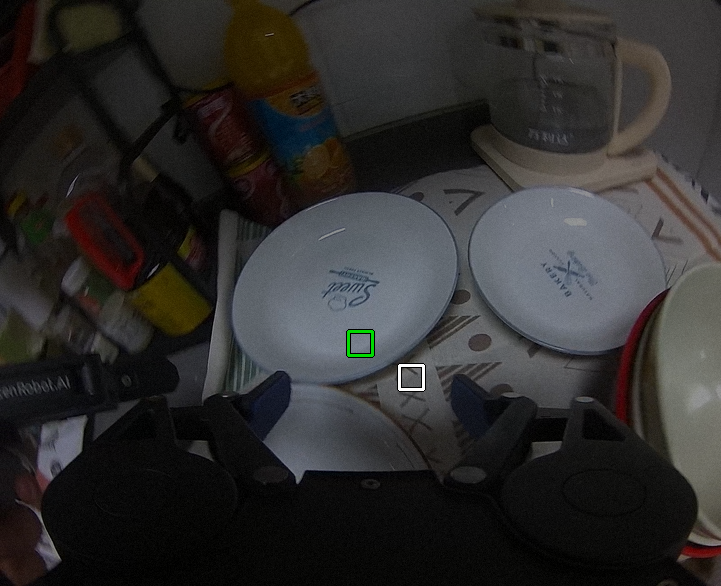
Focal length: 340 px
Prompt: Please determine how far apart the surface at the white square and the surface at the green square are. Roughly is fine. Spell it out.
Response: fifty-two millimetres

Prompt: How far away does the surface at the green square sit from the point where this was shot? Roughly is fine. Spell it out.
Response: two hundred sixty-eight millimetres

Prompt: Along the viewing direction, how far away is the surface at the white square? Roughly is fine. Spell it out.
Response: two hundred forty millimetres

